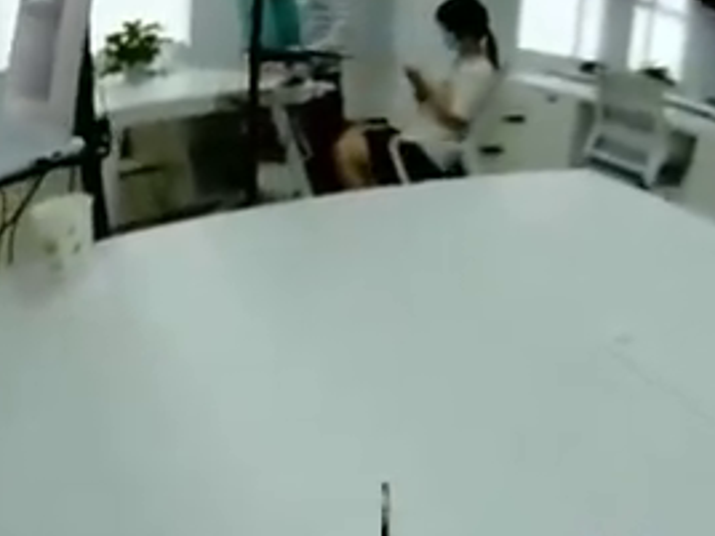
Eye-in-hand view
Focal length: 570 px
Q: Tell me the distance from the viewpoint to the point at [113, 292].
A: The camera is 0.54 m from the point at [113, 292].
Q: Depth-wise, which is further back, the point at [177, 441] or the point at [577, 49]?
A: That's the point at [577, 49].
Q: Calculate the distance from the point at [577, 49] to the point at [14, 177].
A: Looks like 5.73 m.
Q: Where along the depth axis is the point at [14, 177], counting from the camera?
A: Its depth is about 0.60 m.
